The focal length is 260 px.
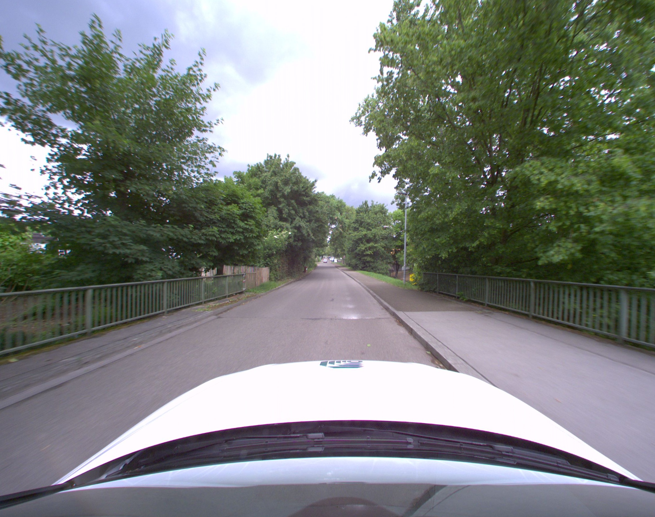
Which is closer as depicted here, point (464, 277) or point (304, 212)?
point (464, 277)

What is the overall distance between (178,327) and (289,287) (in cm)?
1208

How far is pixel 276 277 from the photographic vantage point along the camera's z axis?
19.8m

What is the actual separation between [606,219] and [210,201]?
37.3ft

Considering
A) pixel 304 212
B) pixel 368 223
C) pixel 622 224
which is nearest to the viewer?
pixel 622 224

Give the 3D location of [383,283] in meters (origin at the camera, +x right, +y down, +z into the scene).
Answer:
(4.11, 1.81, 19.06)

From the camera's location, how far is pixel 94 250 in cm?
859

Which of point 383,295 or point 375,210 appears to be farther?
point 375,210

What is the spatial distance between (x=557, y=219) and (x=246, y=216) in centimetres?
1158

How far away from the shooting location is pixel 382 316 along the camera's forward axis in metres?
7.65

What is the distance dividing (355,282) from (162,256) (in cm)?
1472

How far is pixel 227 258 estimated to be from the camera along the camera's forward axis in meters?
12.8

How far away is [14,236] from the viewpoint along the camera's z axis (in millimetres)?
7707

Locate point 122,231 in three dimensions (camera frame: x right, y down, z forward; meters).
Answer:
(-6.02, -0.79, 7.96)

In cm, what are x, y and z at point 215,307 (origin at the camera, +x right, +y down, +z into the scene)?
(-372, 163, 884)

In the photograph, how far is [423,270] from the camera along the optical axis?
14.7m

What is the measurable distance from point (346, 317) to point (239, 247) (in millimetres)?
7328

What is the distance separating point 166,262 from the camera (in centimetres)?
922

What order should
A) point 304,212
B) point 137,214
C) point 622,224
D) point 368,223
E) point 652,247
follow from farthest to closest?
point 368,223 > point 304,212 > point 137,214 > point 652,247 > point 622,224

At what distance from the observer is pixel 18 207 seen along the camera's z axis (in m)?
4.47

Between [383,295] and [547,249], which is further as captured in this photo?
[383,295]

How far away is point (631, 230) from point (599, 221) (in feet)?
2.10

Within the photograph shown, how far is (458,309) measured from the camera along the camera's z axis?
776 centimetres
